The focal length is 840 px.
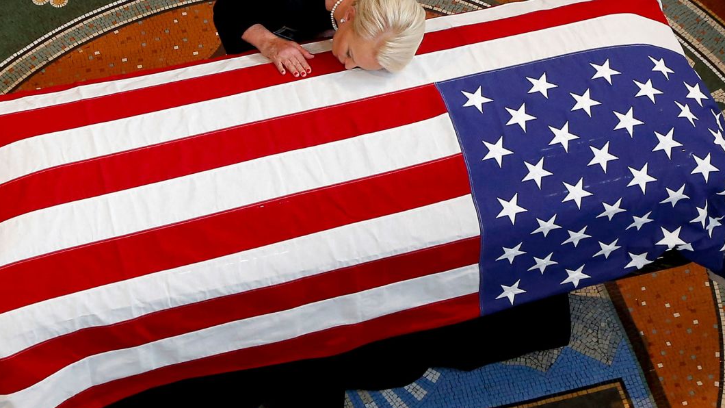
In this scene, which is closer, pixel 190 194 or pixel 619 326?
pixel 190 194

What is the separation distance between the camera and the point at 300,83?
3.02 m

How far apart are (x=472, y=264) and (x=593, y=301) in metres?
1.28

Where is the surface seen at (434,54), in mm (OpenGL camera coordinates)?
(263, 548, -3111)

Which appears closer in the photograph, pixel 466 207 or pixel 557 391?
pixel 466 207

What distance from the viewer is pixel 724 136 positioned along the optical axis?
325 centimetres

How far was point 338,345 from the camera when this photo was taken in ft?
9.86

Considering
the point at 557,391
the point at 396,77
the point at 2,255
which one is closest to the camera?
the point at 2,255

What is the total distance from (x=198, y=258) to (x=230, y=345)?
1.17 ft

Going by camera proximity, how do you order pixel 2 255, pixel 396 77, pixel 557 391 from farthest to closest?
pixel 557 391, pixel 396 77, pixel 2 255

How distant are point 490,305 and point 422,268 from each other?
0.36m

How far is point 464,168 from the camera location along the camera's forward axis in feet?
9.52

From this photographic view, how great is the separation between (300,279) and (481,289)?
0.68 meters

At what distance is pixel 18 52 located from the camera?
4.20 m

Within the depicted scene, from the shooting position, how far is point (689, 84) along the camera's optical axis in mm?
3267

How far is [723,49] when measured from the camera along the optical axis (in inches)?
182

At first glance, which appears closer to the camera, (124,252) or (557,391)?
(124,252)

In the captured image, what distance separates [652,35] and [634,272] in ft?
3.00

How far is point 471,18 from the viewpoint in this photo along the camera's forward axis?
3312 millimetres

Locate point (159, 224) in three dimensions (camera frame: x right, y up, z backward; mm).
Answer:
(-654, -67, -2680)

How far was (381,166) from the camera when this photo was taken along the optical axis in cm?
285

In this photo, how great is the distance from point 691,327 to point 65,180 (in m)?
2.88

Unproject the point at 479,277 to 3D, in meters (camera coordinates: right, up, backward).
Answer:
(0.41, -0.26, -2.98)
